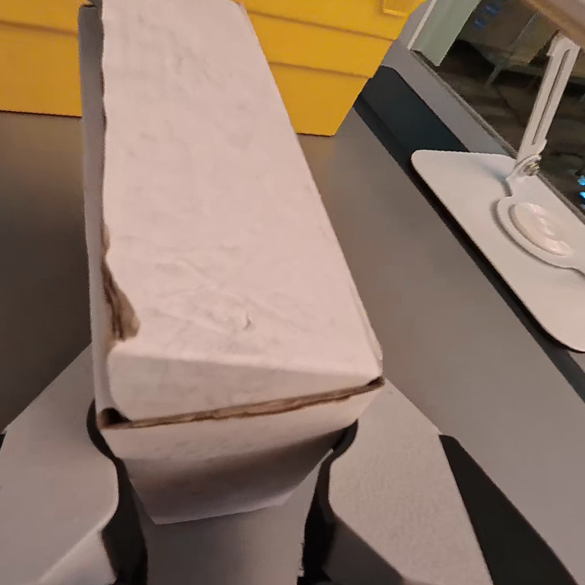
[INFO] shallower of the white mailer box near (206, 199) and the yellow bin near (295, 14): the white mailer box
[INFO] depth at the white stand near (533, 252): 0.383 m
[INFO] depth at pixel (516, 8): 3.310 m
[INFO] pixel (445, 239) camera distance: 0.358 m
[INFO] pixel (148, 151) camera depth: 0.080 m
